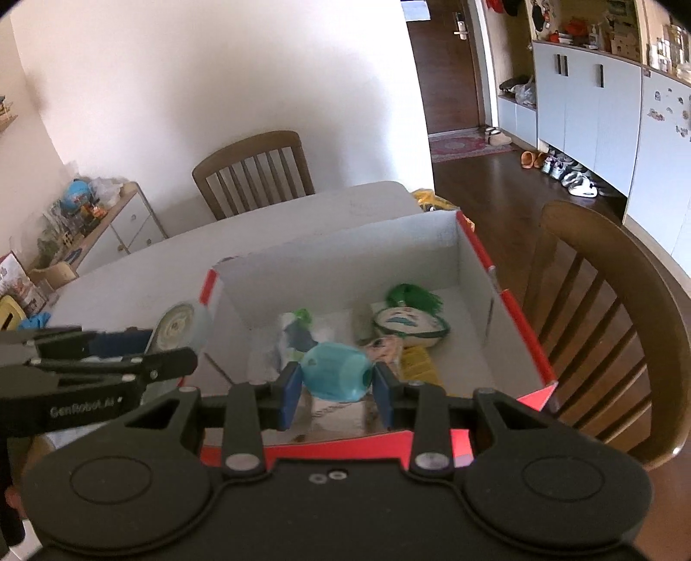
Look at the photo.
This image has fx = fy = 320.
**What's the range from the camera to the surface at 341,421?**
Maybe 9.7 inches.

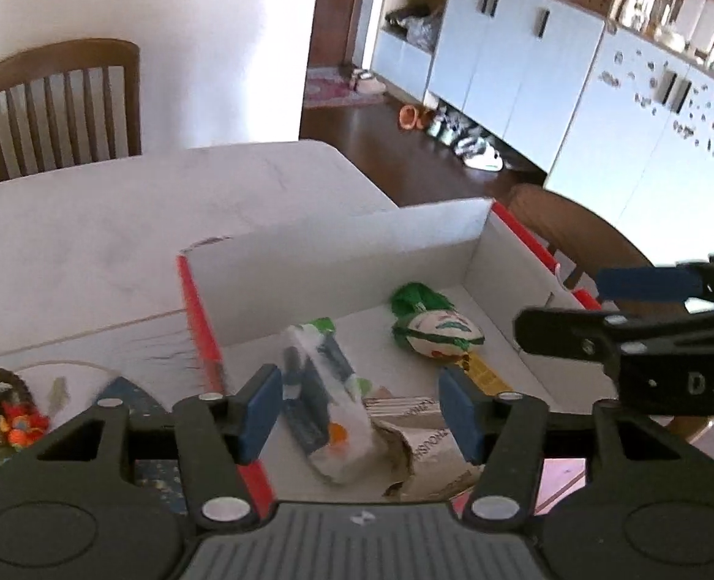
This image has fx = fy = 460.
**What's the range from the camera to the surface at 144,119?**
Maybe 44.5 inches.

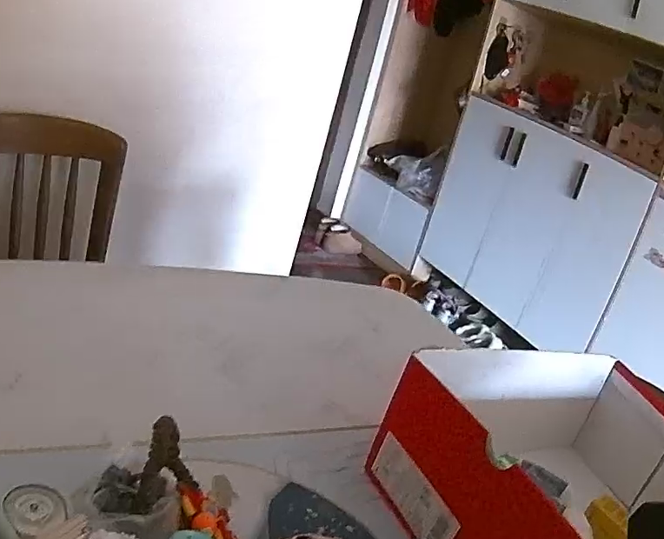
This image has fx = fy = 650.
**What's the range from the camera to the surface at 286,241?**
Maybe 64.2 inches.

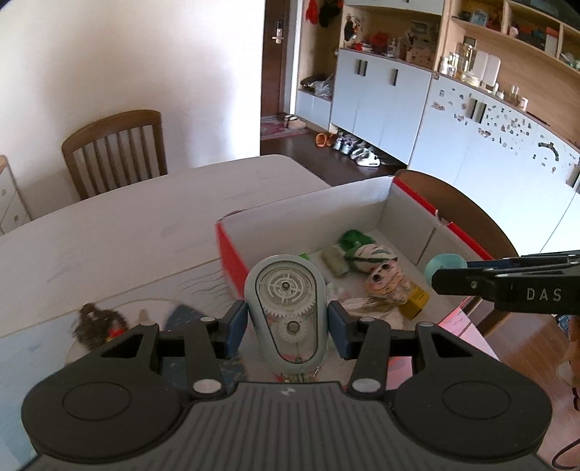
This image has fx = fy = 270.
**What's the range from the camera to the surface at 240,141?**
Maybe 52.4 inches.

